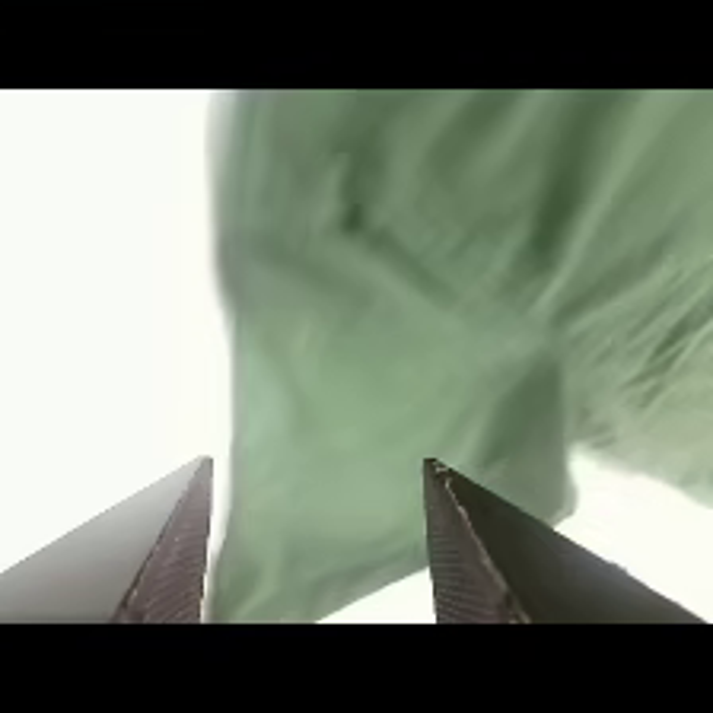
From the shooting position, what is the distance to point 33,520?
0.733 feet

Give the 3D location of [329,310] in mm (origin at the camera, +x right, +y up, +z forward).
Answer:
(-1, 18, 237)

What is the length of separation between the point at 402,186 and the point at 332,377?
0.226 feet

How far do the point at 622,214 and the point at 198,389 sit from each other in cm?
17.7

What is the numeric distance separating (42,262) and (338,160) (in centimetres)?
8.1

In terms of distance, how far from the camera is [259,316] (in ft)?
0.731

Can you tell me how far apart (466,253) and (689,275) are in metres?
0.153

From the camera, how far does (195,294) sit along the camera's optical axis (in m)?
0.205

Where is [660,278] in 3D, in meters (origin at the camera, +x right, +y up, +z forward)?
(0.146, 0.040, 0.340)

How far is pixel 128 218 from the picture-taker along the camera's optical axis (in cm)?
18.1

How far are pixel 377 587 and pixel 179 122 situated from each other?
26.3 cm

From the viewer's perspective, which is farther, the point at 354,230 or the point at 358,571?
the point at 358,571

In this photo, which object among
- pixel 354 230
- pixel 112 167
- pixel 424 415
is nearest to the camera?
pixel 112 167

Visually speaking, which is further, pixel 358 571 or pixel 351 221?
pixel 358 571

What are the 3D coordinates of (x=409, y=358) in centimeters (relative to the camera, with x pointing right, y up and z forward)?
(2.8, 0.4, 27.4)

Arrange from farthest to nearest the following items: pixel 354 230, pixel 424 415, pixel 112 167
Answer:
pixel 424 415
pixel 354 230
pixel 112 167

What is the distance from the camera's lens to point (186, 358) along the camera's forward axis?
0.217m

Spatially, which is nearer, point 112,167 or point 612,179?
point 112,167

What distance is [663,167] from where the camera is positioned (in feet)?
0.949

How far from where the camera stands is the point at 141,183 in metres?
0.178

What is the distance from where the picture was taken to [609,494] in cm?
46.9

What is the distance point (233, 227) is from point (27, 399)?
0.069m

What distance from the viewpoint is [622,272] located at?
319mm
